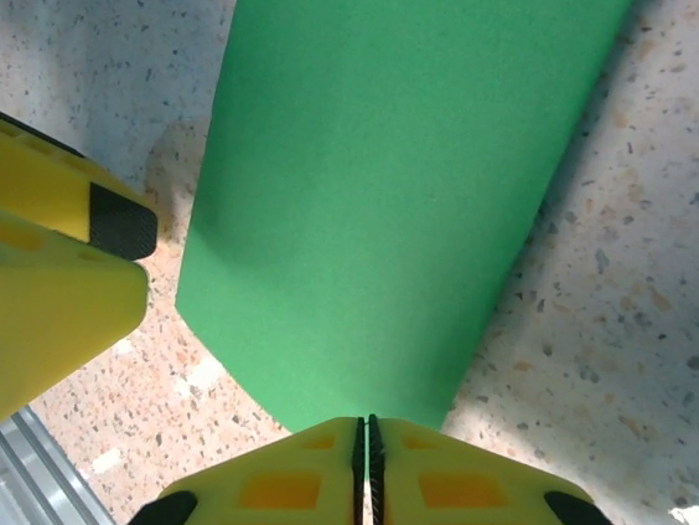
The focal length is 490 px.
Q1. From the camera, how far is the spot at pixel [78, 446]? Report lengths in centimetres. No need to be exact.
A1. Its depth is about 23 centimetres.

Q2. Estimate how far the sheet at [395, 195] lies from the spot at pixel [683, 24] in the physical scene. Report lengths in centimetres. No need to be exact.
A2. Just about 6 centimetres.

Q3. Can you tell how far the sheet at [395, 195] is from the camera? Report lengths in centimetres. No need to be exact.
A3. About 11 centimetres.

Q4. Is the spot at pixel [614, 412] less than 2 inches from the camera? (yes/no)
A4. No.

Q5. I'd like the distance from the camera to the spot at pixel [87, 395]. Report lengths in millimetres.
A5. It's roughly 215 millimetres from the lens.

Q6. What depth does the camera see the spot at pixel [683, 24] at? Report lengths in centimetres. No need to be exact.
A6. Around 8 centimetres.

